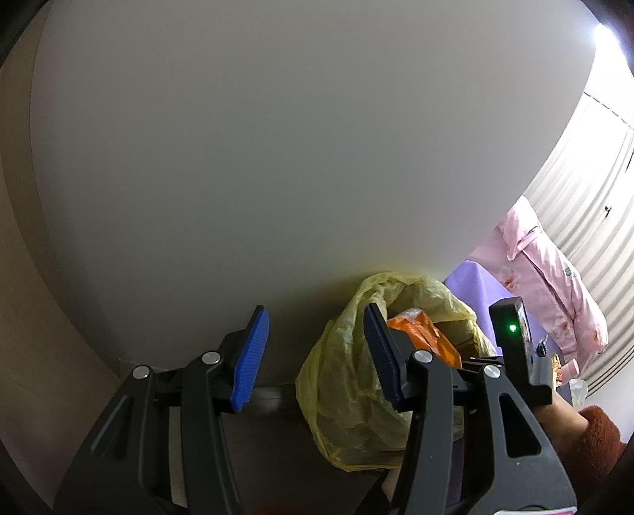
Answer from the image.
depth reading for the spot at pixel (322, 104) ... 13.9 centimeters.
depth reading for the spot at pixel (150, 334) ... 32.6 centimeters.
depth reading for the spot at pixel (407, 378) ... 7.1 centimeters.
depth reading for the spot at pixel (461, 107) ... 14.5 centimeters.
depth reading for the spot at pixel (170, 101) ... 11.5 centimeters.
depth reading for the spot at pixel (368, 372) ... 20.0 centimeters.
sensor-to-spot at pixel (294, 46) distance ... 10.6 centimeters.
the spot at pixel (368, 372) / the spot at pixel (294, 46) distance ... 25.7 centimeters.
